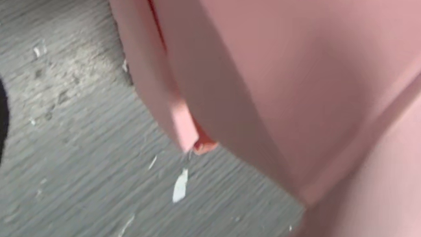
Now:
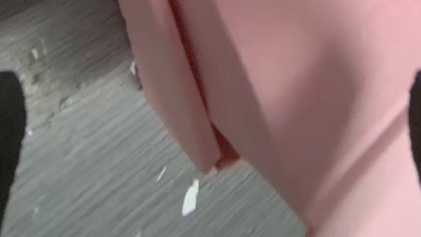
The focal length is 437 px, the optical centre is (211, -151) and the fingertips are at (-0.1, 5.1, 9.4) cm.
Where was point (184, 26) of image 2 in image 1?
[160, 24]
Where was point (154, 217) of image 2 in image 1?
[147, 202]
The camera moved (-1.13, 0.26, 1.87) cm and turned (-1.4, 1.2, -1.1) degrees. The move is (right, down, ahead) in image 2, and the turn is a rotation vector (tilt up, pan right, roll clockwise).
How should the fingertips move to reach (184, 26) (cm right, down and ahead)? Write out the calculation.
In image 1: (160, 24)
Lens distortion: small
Without the rotation = (160, 24) rotated by (1.4, -1.2, 1.1) degrees = (148, 11)
Shift in x = 148 - 184 = -36 px
Pixels from centre = 148 - 211 = -63 px
Depth = (focal length · move right - pixels from centre · move ahead) / shift = (437 · (-1.13) - (-63) · 1.87) / (-36) = (-493.81 - (-117.81)) / (-36) = -376 / (-36) = 10.4 cm
Right of the camera ≈ -0.6 cm
Down from the camera ≈ 3.9 cm
Offset = (right, down, depth) - fingertips = (-0.6, 3.9, 10.4) - (-0.1, 5.1, 9.4) = (-0.5, -1.2, 1.0) cm
Between the fingers? maybe
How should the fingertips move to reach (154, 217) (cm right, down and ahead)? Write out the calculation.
In image 1: (147, 202)
Lens distortion: small
Without the rotation = (147, 202) rotated by (1.4, -1.2, 1.1) degrees = (132, 185)
Shift in y = 185 - 217 = -32 px
Pixels from centre = 185 - (-151) = 336 px
Depth = (focal length · move down - pixels from centre · move ahead) / shift = (437 · 0.26 - 336 · 1.87) / (-32) = (113.62 - 628.32) / (-32) = -514.7 / (-32) = 16.1 cm
Right of the camera ≈ -2.1 cm
Down from the camera ≈ 12.7 cm
Offset = (right, down, depth) - fingertips = (-2.1, 12.7, 16.1) - (-0.1, 5.1, 9.4) = (-2.0, 7.6, 6.7) cm
Between the fingers? no
